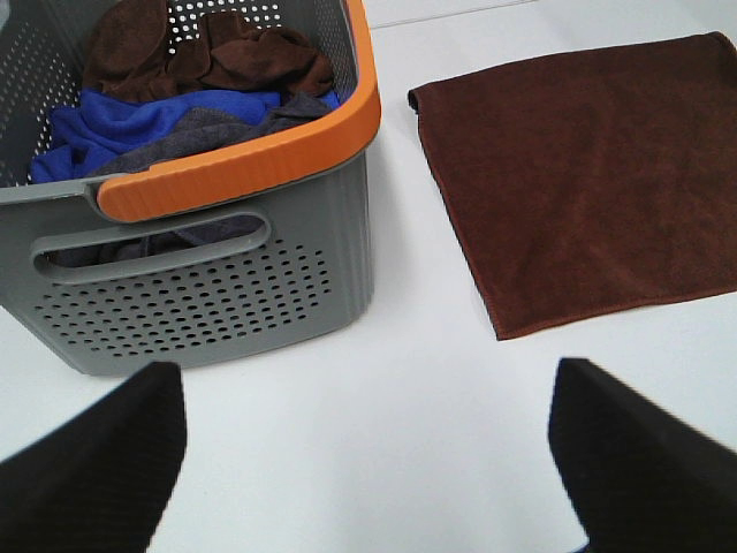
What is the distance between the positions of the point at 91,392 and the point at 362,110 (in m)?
0.282

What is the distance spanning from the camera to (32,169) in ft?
1.428

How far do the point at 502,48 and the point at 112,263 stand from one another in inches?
19.97

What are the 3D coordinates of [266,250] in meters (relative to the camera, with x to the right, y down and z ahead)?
(-0.057, 0.000, 0.323)

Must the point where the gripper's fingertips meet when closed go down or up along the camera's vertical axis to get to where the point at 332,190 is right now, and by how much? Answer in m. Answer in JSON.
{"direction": "up", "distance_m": 0.064}

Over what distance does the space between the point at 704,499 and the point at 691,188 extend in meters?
0.481

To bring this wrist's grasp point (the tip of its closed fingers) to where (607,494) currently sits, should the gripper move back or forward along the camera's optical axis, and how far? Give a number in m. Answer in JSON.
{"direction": "back", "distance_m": 0.022}

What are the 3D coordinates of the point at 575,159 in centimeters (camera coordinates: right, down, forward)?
(19.0, -8.3, 52.0)

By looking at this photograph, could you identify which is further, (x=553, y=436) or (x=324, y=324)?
(x=324, y=324)

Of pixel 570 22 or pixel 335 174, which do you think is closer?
pixel 335 174

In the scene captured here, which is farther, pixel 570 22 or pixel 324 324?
pixel 570 22

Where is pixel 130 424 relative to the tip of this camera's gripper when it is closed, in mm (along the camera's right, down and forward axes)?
(-39, -3, -26)

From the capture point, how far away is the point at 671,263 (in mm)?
437

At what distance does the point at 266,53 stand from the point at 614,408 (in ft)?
1.618

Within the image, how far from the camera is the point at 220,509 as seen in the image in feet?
1.138

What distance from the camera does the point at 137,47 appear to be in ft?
1.753

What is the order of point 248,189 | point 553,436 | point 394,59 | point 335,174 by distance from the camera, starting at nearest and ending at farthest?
point 553,436, point 248,189, point 335,174, point 394,59

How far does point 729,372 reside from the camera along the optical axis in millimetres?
379

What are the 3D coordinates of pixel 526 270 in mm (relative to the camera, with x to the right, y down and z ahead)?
(125, 15, 442)

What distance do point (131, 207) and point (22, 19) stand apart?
31.9 cm

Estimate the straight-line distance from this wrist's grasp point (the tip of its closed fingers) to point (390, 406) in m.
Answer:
0.270

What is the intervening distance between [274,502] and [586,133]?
1.383 ft

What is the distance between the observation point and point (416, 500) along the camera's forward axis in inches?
13.44

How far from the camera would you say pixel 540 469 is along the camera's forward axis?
0.348 m

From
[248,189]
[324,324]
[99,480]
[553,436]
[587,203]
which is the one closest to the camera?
[99,480]

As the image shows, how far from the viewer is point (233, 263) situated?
32.4 centimetres

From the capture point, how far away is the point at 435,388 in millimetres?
386
